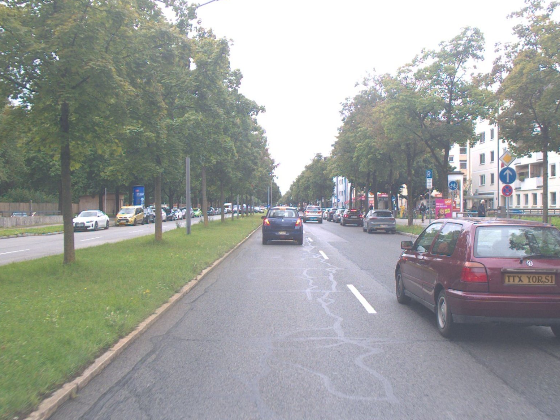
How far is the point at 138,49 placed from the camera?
10.4 meters

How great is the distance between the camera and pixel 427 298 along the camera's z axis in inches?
309

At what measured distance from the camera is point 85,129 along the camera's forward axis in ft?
39.4

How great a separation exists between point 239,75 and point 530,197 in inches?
2232

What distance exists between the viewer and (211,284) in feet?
36.7

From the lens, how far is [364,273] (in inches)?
527

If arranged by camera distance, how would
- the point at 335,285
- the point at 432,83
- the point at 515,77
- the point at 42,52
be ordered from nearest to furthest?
1. the point at 42,52
2. the point at 335,285
3. the point at 515,77
4. the point at 432,83

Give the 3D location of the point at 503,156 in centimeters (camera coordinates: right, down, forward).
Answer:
(798, -183, 2060)

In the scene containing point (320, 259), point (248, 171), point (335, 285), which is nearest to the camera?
point (335, 285)

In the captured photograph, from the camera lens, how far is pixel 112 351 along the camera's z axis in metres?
5.81

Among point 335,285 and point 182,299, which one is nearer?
point 182,299

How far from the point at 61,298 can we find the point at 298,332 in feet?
11.9

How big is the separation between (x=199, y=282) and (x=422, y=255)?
4764 millimetres

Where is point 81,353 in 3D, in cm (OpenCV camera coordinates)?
(-178, 123, 529)

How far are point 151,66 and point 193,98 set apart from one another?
29.4ft

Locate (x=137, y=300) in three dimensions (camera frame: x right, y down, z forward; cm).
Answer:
(-196, 119, 806)

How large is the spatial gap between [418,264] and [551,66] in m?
9.18

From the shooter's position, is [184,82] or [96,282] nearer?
[96,282]

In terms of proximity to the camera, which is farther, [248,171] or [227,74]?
[248,171]

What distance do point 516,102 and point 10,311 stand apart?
1633 cm

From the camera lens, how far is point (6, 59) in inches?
385

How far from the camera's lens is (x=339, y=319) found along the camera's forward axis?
25.8ft

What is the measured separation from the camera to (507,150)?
20601 mm
